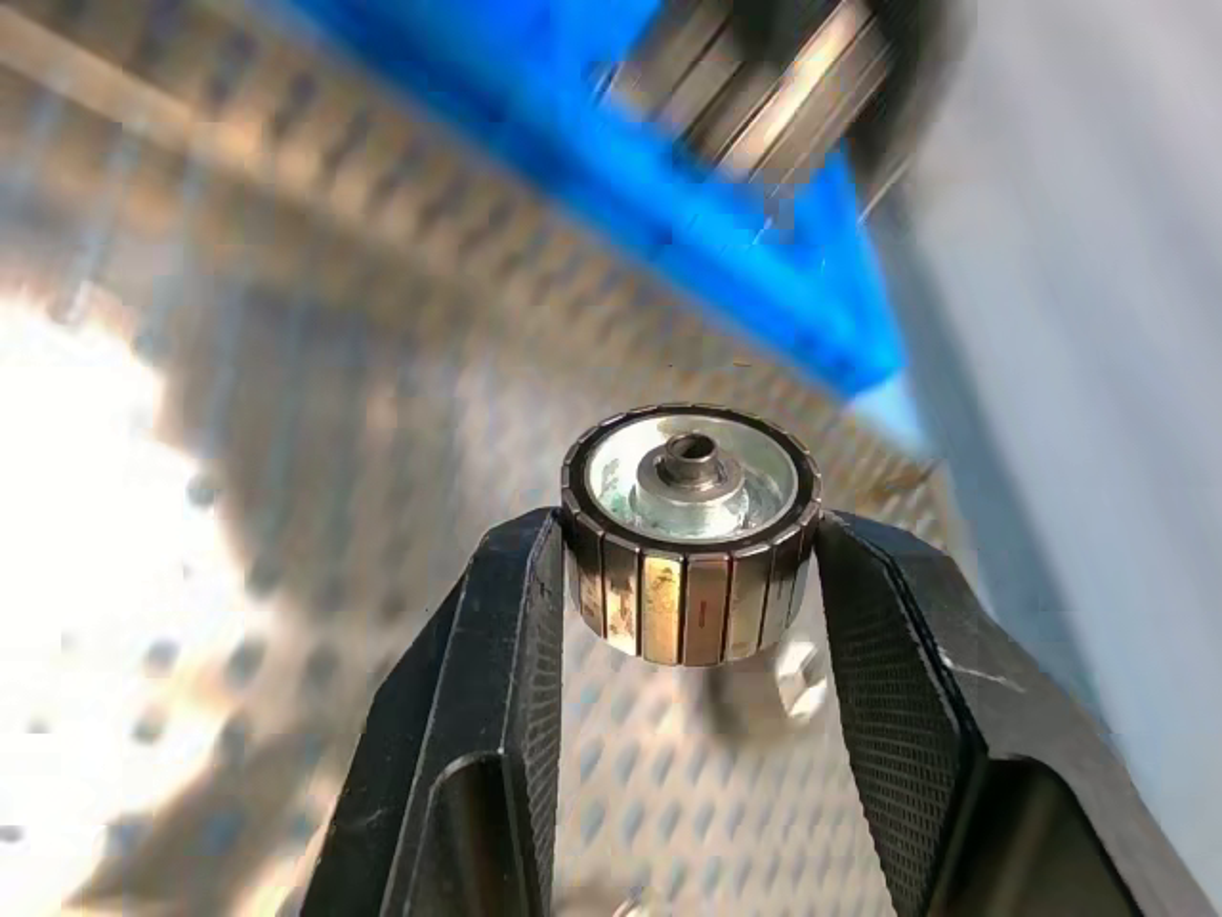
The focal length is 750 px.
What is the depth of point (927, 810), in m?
0.065
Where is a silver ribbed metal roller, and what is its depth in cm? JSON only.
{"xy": [690, 501], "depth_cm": 9.6}
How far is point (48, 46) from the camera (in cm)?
15.3
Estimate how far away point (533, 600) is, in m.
0.076
